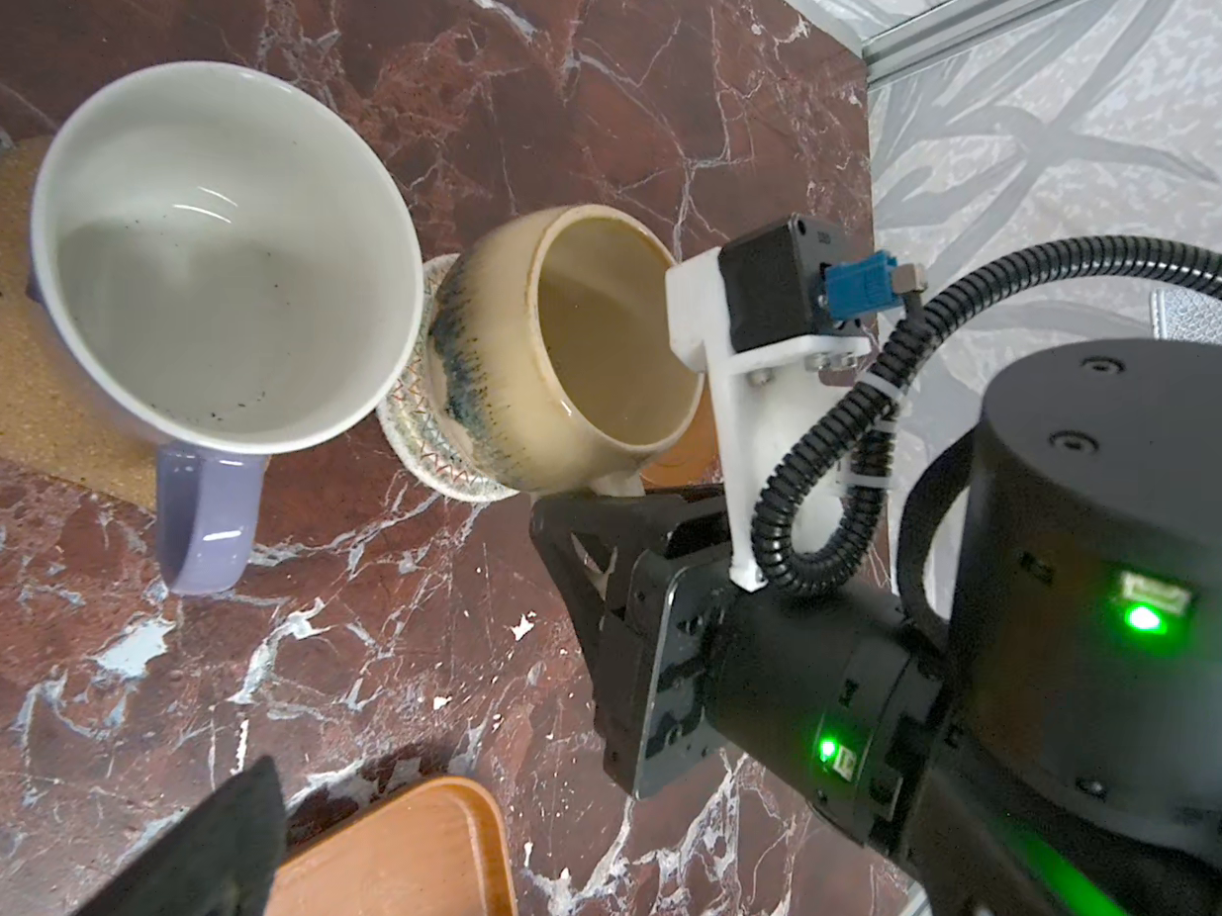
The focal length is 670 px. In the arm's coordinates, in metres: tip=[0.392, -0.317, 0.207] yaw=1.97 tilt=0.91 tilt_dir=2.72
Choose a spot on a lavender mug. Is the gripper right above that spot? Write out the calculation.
Lavender mug: pixel (227, 253)
Where the gripper would land: (208, 627)
Offset right in the picture ≈ -0.003 m
Offset up in the picture ≈ 0.123 m
Picture right, in the arm's axes = (cos(yaw), sin(yaw)) = (cos(1.97), sin(1.97)) = (-0.389, 0.921)
Picture up, in the arm's axes = (-sin(yaw), cos(yaw)) = (-0.921, -0.389)
Move = offset right × picture right + offset up × picture up = -0.003 × (-0.389, 0.921) + 0.123 × (-0.921, -0.389) = (-0.112, -0.051) m
Target = tip + move = (0.392, -0.317) + (-0.112, -0.051) = (0.280, -0.368) m
Length of the move = √((-0.112)² + (-0.051)²) = 0.123 m
Lined up (within 0.02 m)? 0.123 ≥ 0.02, so no
